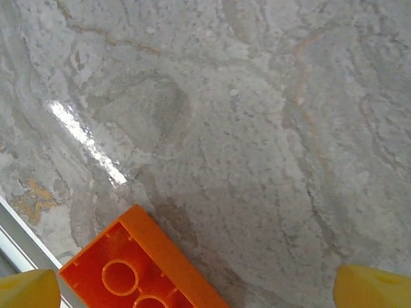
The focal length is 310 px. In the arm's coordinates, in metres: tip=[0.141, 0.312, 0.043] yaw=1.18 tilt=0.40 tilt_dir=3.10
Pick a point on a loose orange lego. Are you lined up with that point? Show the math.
Loose orange lego: at (153, 301)
Where the gripper would land: (206, 248)
Gap right in the image ~ -0.018 m
Gap up in the image ~ -0.015 m
Image right, in the arm's axes = (cos(yaw), sin(yaw)) = (cos(1.18), sin(1.18)) = (0.381, 0.925)
Image up, in the arm's axes = (-sin(yaw), cos(yaw)) = (-0.925, 0.381)
Move = gap right * image right + gap up * image up = -0.018 * (0.381, 0.925) + (-0.015) * (-0.925, 0.381) = (0.007, -0.022) m
Target = tip + move = (0.141, 0.312) + (0.007, -0.022) = (0.148, 0.290) m
Distance to move = sqrt(0.007**2 + (-0.022)**2) = 0.023 m
Lined up (within 0.02 m)? 0.023 >= 0.02, so no
